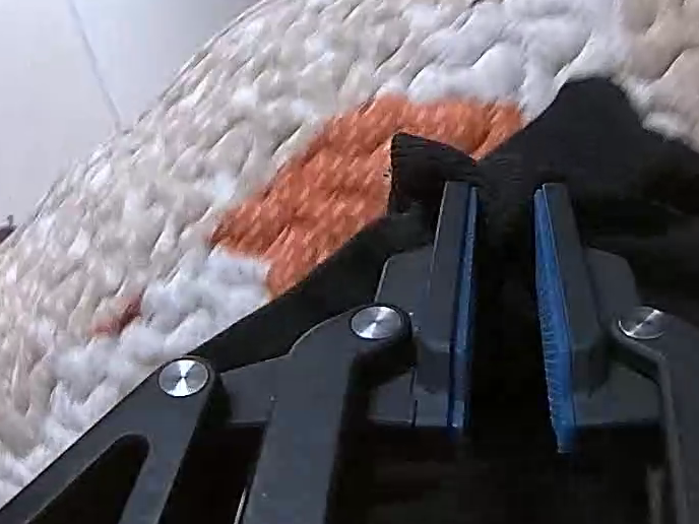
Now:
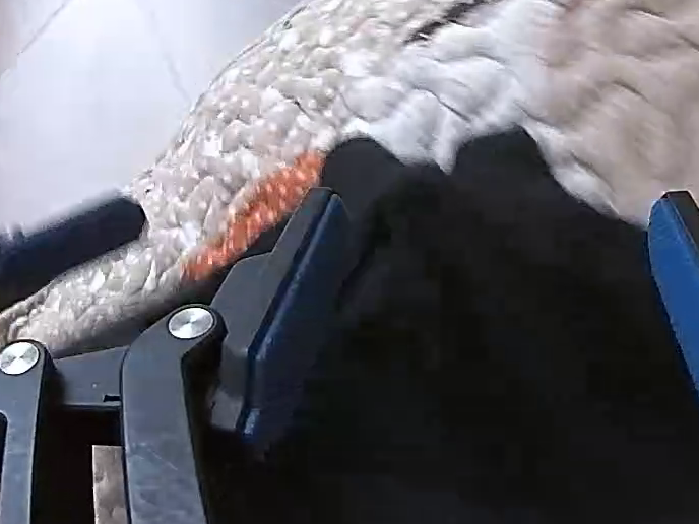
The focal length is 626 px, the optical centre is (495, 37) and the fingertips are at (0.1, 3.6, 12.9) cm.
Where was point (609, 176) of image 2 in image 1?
[693, 123]
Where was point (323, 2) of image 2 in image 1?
out of view
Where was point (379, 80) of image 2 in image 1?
[456, 32]
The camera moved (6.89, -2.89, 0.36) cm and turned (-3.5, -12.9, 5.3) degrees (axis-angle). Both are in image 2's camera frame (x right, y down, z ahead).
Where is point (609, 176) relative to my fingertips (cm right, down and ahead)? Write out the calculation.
Same point in image 1: (693, 123)
Lens distortion: small
With the camera's turn undone = (693, 123) rotated by (3.5, 12.9, -5.3) degrees = (867, 64)
Parallax in x = 867 - 609 = 258 px
Pixels from centre = 867 - 495 = 372 px
Depth = (focal length * move right - pixels from centre * move ahead) / parallax = (626 * 6.89 - 372 * 0.36) / 258 = (4313.14 - 133.92) / 258 = 4179.22 / 258 = 16.2 cm
Right of the camera = (x - centre x) * depth / focal length = (609 - 495) * 16.2 / 626 = 3.0 cm
Down from the camera = (y - centre y) * depth / focal length = (176 - 37) * 16.2 / 626 = 3.6 cm
From the fingertips = (right, down, depth) - fingertips = (3.0, 3.6, 16.2) - (0.1, 3.6, 12.9) = (2.9, 0.0, 3.3) cm
Would closing now pinch that exact spot? no
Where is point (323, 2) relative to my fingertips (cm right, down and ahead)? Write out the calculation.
Same point in image 1: out of view, so can't triangulate
Depth by eye: about 25.7 cm
Right of the camera: about -7.2 cm
Down from the camera: about -1.5 cm
From the fingertips = (right, down, depth) - fingertips = (-7.2, -1.5, 25.7) - (0.1, 3.6, 12.9) = (-7.3, -5.1, 12.8) cm
Would closing now pinch that exact spot? no
